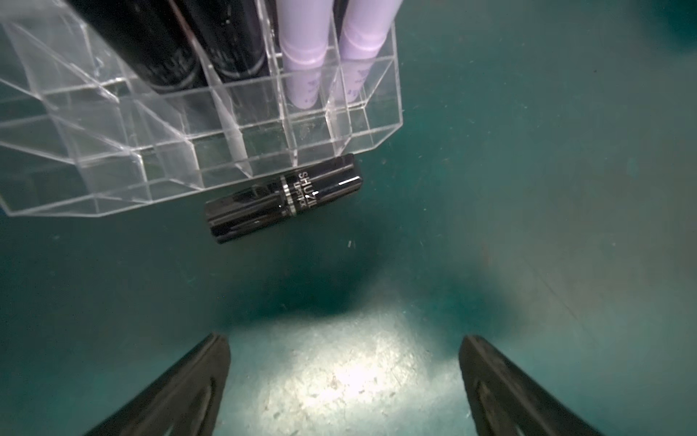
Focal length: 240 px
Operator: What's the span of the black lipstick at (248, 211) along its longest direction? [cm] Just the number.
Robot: 7.6
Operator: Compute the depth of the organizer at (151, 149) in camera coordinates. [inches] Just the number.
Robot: 4.7
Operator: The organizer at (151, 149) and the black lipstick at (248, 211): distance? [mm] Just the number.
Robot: 57
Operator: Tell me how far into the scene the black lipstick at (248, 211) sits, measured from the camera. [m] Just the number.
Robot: 0.116
